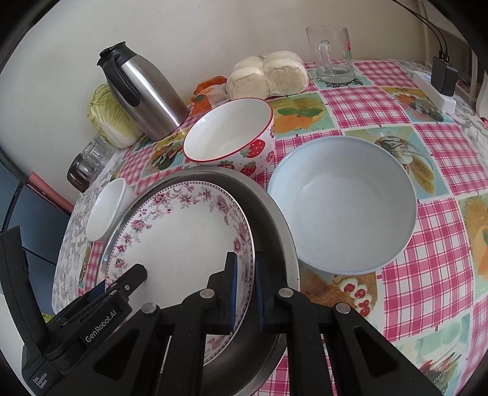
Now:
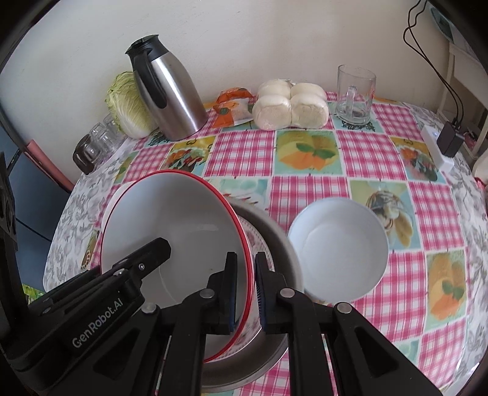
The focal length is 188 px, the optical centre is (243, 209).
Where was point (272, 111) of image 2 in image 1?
[245, 83]
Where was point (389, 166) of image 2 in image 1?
[387, 112]
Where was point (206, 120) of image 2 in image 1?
[187, 114]
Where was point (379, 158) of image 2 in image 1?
[373, 105]
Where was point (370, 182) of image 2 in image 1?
[369, 130]
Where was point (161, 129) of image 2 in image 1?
[145, 132]
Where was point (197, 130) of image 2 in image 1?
[179, 125]
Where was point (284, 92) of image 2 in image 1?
[256, 64]
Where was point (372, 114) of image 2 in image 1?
[357, 71]
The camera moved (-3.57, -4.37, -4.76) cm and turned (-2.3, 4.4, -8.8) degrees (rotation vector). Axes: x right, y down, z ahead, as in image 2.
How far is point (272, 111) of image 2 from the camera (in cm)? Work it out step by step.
Same point in image 1: (245, 83)
Lens distortion: too large to triangulate
Depth by eye ≈ 30.5 cm
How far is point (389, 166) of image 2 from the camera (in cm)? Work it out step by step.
Same point in image 1: (387, 112)
Lens distortion: too large to triangulate
Depth by eye ≈ 24.5 cm
